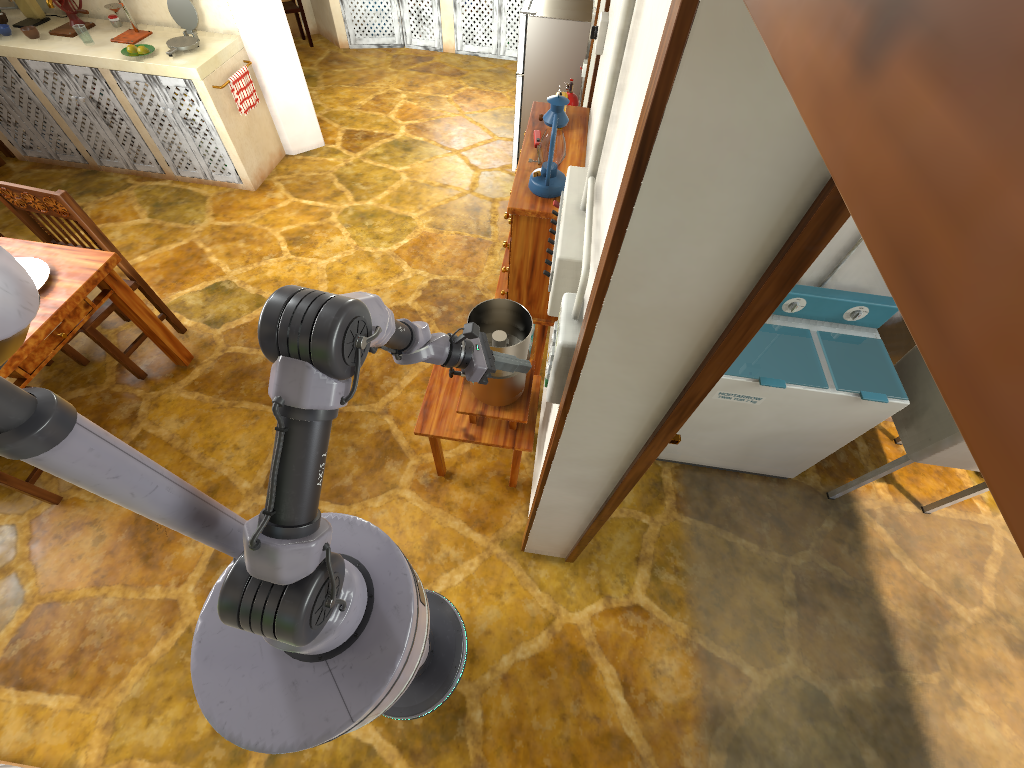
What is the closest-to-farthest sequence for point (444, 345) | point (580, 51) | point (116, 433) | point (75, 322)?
point (444, 345), point (75, 322), point (116, 433), point (580, 51)

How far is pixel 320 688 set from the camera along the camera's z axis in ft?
2.111

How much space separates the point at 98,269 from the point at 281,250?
1.337m

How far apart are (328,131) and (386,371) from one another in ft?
9.766

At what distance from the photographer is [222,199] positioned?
3.475 metres

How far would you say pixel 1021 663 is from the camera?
192.1 cm

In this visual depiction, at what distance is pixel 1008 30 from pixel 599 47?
6.177 ft

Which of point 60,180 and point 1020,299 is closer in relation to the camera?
point 1020,299

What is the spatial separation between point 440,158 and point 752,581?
401.9 cm

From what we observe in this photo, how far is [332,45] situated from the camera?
5.264 m

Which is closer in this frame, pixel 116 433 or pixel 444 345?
pixel 444 345

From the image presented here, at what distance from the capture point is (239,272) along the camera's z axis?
3.027 metres

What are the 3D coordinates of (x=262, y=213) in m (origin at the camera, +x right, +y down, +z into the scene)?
(-1.974, -1.349, 3.402)

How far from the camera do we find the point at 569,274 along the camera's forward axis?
40.33 inches

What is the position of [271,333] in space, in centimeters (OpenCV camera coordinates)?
(-26.0, -5.5, 46.4)

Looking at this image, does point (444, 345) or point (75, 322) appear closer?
point (444, 345)

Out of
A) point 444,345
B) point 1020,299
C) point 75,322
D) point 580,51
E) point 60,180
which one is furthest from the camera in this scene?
point 60,180

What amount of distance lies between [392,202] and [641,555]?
3.207m

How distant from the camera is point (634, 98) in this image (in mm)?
666

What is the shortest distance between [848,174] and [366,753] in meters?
2.208

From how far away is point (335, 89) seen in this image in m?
4.629

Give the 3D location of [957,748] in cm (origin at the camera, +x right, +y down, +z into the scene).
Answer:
(180.3, 147.5, 174.0)

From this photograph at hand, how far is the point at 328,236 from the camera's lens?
3.289m
